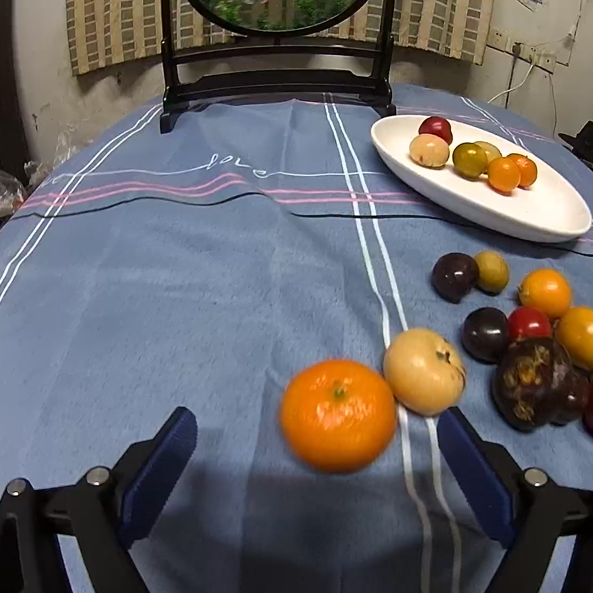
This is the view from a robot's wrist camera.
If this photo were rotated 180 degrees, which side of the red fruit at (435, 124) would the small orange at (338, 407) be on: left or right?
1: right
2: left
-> 1
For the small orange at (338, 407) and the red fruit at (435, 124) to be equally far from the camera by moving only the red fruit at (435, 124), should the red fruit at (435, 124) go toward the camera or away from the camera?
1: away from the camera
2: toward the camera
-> 2
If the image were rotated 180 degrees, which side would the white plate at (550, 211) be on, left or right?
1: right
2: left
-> 2
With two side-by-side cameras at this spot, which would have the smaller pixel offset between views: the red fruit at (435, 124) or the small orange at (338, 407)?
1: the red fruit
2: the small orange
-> 1
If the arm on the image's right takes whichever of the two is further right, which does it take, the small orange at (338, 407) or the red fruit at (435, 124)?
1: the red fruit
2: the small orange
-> 1
